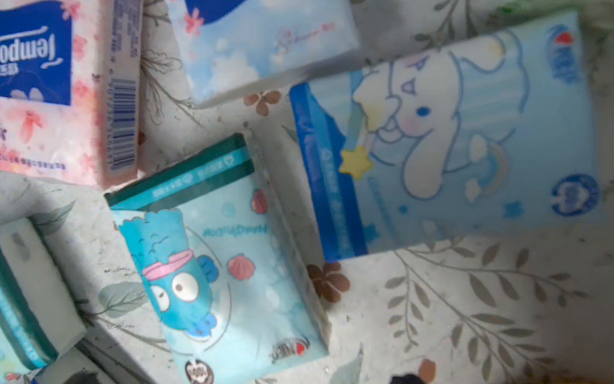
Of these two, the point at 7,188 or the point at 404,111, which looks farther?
the point at 7,188

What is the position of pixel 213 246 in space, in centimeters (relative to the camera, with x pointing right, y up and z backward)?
(-3.1, -1.6, -12.1)

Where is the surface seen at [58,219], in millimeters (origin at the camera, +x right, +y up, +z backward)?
(-112, -12, -157)

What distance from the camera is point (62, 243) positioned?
159 mm

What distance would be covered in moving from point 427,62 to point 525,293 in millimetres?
90

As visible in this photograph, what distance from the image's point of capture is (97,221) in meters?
0.16

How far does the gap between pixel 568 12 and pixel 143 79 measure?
0.14 m

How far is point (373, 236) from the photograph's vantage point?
0.12 metres

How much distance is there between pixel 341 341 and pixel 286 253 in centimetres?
5.4

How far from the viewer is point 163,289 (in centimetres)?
12.5

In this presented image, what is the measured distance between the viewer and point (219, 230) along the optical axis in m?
0.12

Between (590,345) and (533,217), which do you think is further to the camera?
(590,345)

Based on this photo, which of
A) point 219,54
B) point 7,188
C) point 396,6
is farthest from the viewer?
point 7,188

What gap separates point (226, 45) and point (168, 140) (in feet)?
0.18

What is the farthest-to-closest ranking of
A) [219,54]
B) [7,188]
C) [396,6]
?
[7,188] > [396,6] > [219,54]

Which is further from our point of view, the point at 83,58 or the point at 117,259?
the point at 117,259

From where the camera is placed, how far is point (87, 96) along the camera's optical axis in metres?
0.11

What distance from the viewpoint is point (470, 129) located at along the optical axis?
0.366 ft

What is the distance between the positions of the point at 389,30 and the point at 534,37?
0.04m

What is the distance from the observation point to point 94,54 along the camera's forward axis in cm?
11.2

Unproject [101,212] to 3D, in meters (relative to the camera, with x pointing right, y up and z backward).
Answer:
(-0.090, -0.008, -0.155)

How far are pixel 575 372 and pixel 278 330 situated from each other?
10.9 centimetres

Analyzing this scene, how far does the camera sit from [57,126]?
116 millimetres
